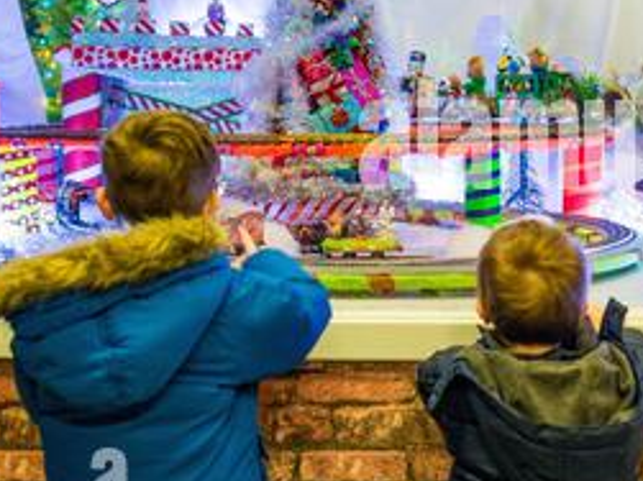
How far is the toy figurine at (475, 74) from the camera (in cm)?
325.2
